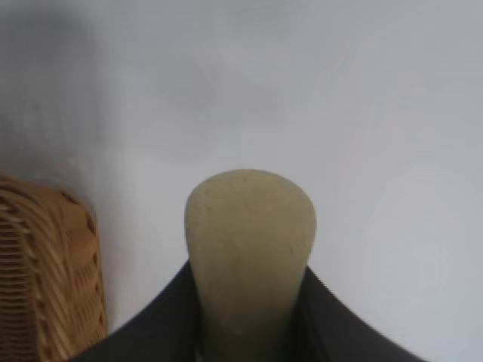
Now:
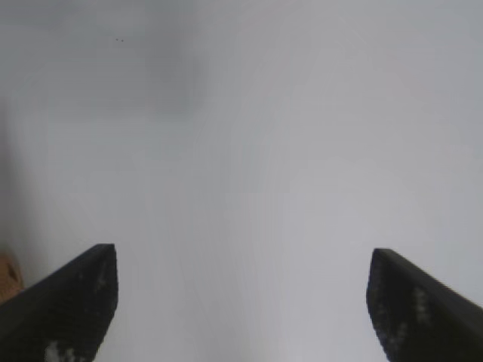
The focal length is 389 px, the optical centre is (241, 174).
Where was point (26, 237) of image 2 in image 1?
[107, 181]
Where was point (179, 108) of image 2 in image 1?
[298, 43]
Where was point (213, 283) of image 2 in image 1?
[312, 261]
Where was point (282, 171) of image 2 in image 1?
[418, 131]
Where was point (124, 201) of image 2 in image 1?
[220, 151]
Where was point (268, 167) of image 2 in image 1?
[399, 125]
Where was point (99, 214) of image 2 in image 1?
[189, 164]
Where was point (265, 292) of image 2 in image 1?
[376, 280]
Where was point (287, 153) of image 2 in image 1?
[427, 108]
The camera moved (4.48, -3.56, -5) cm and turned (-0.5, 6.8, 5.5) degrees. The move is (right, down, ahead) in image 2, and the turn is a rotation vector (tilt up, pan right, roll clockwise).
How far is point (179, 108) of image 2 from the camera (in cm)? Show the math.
In image 1: (298, 43)
Lens distortion: small
Without the rotation = (298, 43) rotated by (0.5, -6.8, -5.5) degrees = (239, 38)
Disparity in y = 38 − 108 = -70 px
Pixels from centre = 38 − 174 = -136 px
Depth = (focal length × move down − pixels from centre × move ahead) / disparity = (389 × (-3.56) − (-136) × (-5)) / (-70) = (-1384.84 − 680) / (-70) = -2064.84 / (-70) = 29.5 cm
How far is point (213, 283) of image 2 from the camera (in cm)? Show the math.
In image 1: (312, 261)
Lens distortion: small
Without the rotation = (312, 261) rotated by (0.5, -6.8, -5.5) degrees = (273, 251)
Disparity in x = 273 − 213 = 60 px
Pixels from centre = 273 − 241 = 32 px
Depth = (focal length × move right − pixels from centre × move ahead) / disparity = (389 × 4.48 − 32 × (-5)) / 60 = (1742.72 − (-160)) / 60 = 1902.72 / 60 = 31.7 cm
